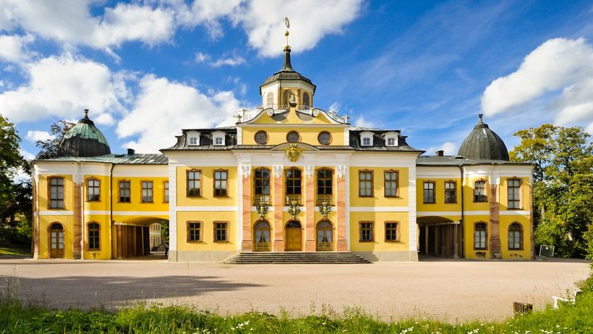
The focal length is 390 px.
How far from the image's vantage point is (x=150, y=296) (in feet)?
44.1

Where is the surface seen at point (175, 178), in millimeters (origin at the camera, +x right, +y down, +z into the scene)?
(-8935, 833, 28688)

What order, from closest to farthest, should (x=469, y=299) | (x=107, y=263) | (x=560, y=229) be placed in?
(x=469, y=299)
(x=107, y=263)
(x=560, y=229)

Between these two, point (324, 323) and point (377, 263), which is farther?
point (377, 263)

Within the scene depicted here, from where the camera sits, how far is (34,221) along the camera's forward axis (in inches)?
1173

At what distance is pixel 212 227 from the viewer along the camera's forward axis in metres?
28.6

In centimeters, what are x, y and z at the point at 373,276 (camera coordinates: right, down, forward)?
(382, 546, 1942)

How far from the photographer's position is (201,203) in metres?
28.7

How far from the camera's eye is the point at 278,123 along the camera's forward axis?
28928 mm

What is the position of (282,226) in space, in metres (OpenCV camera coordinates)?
(-1.04, 4.30, 28.36)

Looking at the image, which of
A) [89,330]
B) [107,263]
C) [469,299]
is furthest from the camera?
[107,263]

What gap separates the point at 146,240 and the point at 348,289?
90.2ft

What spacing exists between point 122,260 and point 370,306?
914 inches

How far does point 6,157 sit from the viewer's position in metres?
35.7

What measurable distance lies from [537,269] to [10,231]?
44.9 m

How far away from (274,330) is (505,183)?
94.1 feet

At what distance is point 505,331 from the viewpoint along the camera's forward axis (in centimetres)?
816

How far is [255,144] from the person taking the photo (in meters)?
28.8

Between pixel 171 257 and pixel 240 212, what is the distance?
19.6ft

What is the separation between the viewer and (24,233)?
129 ft

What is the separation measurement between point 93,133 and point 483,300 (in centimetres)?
3216
